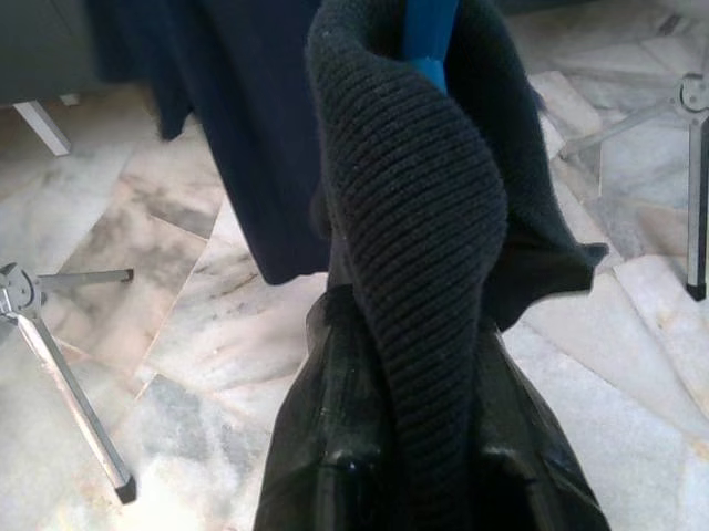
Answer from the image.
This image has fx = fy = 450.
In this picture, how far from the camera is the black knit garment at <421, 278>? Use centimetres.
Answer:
5.8 centimetres
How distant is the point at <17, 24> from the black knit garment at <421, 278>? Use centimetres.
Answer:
115.8 centimetres
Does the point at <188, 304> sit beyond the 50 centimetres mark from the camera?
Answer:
Yep
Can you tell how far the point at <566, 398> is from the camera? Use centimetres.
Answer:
75.2 centimetres
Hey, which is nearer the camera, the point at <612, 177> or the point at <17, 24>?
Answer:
The point at <17, 24>
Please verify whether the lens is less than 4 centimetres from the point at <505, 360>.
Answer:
Nope
